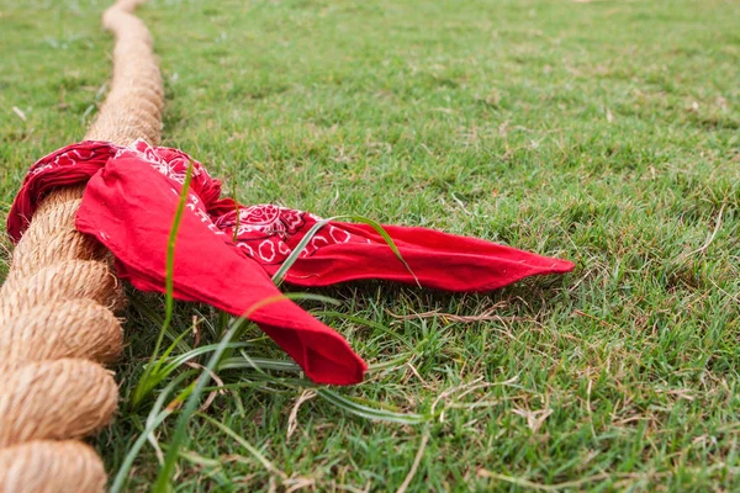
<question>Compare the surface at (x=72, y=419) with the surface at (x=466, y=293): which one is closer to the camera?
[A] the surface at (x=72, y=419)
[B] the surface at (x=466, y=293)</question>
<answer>[A]</answer>
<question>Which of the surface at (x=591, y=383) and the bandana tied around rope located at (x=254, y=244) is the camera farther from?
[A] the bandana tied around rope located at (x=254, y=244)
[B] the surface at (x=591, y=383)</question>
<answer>[A]</answer>
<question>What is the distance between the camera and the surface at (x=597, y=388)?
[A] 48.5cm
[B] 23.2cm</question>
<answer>[A]</answer>
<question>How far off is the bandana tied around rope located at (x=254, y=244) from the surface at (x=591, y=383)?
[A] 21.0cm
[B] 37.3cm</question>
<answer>[A]</answer>
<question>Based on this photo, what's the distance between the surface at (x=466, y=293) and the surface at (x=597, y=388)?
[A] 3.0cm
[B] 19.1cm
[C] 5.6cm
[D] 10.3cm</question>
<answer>[D]</answer>
